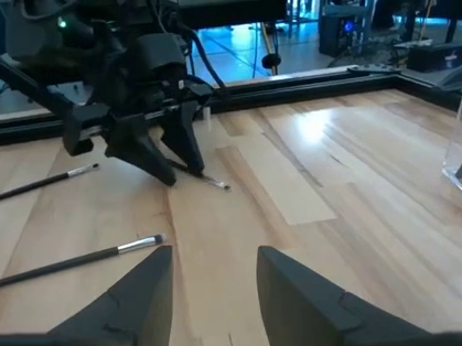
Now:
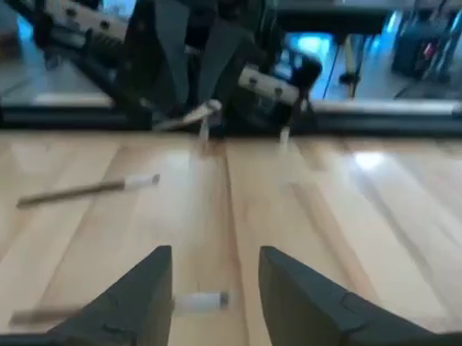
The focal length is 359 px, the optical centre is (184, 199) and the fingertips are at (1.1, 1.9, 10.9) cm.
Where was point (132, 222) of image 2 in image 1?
[79, 202]
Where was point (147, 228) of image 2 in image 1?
[92, 205]
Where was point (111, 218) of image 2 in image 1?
[60, 202]
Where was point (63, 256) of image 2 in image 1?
[20, 237]
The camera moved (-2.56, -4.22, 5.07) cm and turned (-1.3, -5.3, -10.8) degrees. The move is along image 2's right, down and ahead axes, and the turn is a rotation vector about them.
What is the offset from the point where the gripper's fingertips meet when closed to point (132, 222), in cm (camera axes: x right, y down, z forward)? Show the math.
Same point in image 1: (79, 202)
Lens distortion: small
Without the rotation = (79, 202) rotated by (1.3, 5.3, 10.8) degrees = (116, 178)
Shift in y = 178 - 222 = -44 px
Pixels from centre = 178 - 199 = -21 px
Depth = (focal length * move down - pixels from centre * move ahead) / shift = (359 * (-4.22) - (-21) * 5.07) / (-44) = (-1514.98 - (-106.47)) / (-44) = -1408.51 / (-44) = 32.0 cm
Right of the camera = (x - centre x) * depth / focal length = (132 - 184) * 32.0 / 359 = -4.6 cm
Down from the camera = (y - centre y) * depth / focal length = (222 - 199) * 32.0 / 359 = 2.1 cm
From the fingertips = (right, down, depth) - fingertips = (-4.6, 2.1, 32.0) - (1.1, 1.9, 10.9) = (-5.7, 0.2, 21.1) cm
Between the fingers? no
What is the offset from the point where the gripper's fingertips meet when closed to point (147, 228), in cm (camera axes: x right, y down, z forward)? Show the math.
Same point in image 1: (92, 205)
Lens distortion: small
Without the rotation = (92, 205) rotated by (1.3, 5.3, 10.8) degrees = (128, 183)
Shift in y = 183 - 228 = -45 px
Pixels from centre = 183 - 199 = -16 px
Depth = (focal length * move down - pixels from centre * move ahead) / shift = (359 * (-4.22) - (-16) * 5.07) / (-45) = (-1514.98 - (-81.12)) / (-45) = -1433.86 / (-45) = 31.9 cm
Right of the camera = (x - centre x) * depth / focal length = (147 - 184) * 31.9 / 359 = -3.3 cm
Down from the camera = (y - centre y) * depth / focal length = (228 - 199) * 31.9 / 359 = 2.6 cm
From the fingertips = (right, down, depth) - fingertips = (-3.3, 2.6, 31.9) - (1.1, 1.9, 10.9) = (-4.4, 0.7, 21.0) cm
Between the fingers? no
